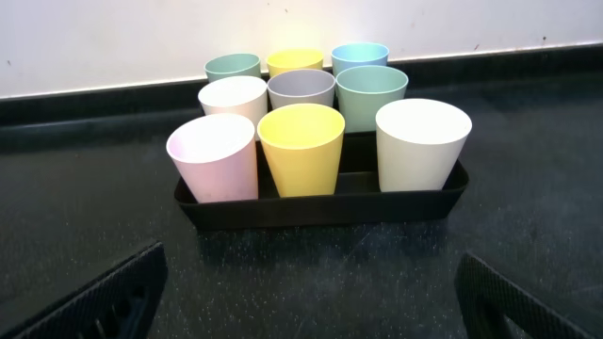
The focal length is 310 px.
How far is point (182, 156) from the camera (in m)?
0.259
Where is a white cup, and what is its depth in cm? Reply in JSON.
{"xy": [424, 127], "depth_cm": 27.6}
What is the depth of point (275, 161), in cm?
25.7
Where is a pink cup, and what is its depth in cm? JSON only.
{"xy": [210, 146], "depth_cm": 27.9}
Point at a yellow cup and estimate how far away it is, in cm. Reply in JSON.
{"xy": [300, 128], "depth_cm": 29.4}
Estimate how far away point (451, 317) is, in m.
0.212
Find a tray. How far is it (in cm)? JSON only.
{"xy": [359, 205], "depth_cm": 26.8}
